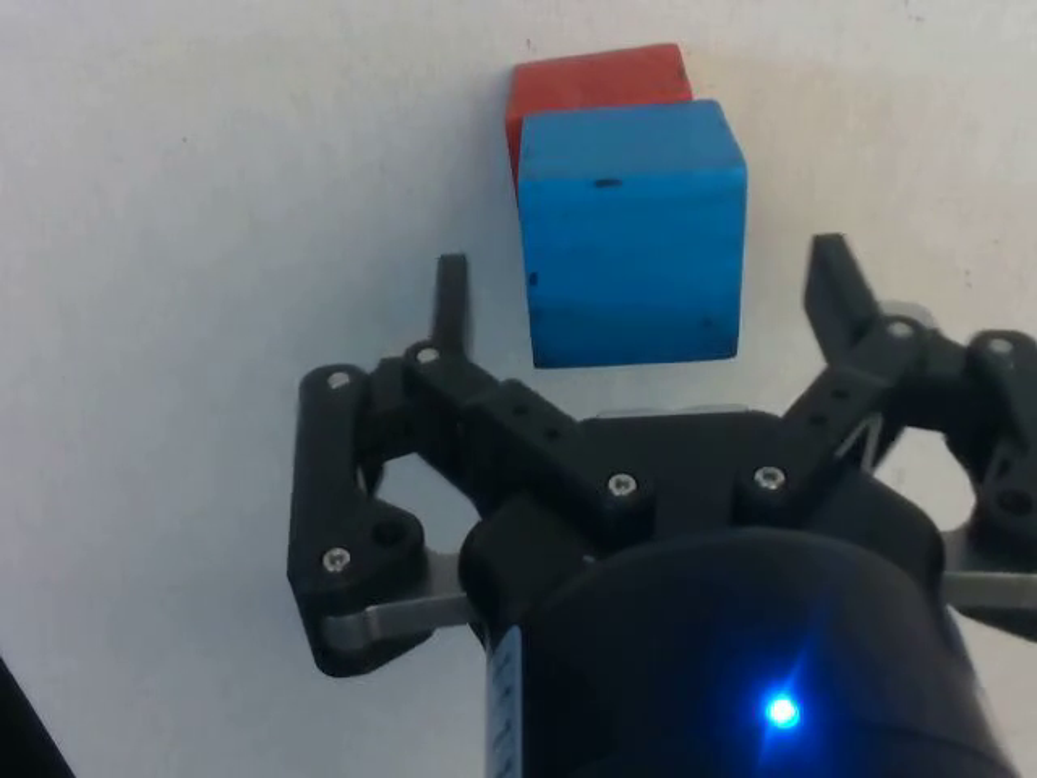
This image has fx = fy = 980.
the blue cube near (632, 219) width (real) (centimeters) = 5
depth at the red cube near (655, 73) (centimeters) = 27
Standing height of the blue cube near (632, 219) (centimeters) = 10
